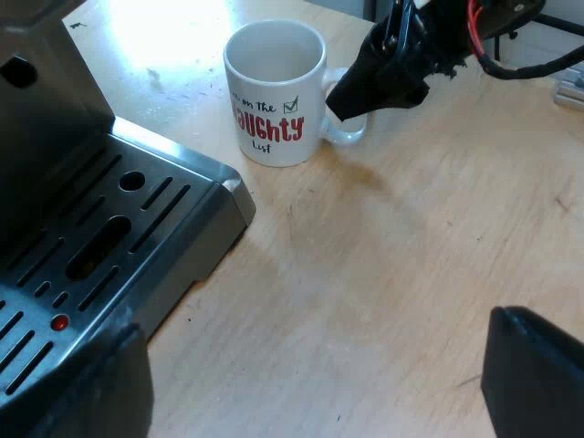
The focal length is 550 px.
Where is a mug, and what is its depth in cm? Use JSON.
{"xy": [274, 92], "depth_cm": 41.4}
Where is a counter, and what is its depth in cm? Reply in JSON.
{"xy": [383, 256], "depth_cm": 43.3}
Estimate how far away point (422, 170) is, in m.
0.48
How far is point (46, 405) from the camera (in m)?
0.08
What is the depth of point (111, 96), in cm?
54.6
